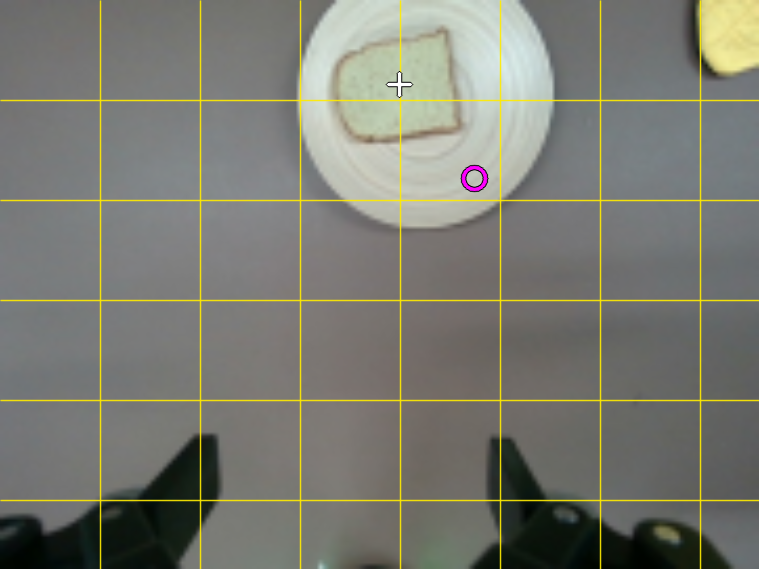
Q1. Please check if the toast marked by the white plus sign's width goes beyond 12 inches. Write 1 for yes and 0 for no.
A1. 0

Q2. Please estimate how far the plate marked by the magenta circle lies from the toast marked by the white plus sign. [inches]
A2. 5.7 inches

